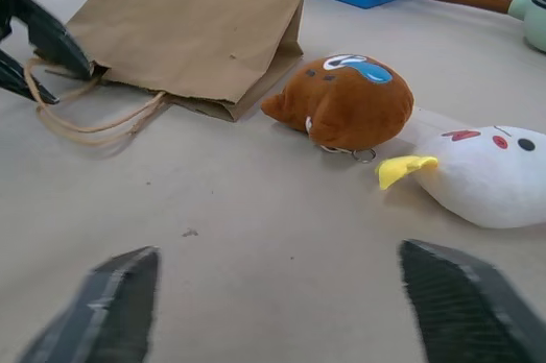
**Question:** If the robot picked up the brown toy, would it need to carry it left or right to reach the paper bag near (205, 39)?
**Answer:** left

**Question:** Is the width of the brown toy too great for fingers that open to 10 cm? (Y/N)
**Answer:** N

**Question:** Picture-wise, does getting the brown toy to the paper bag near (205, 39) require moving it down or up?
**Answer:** up

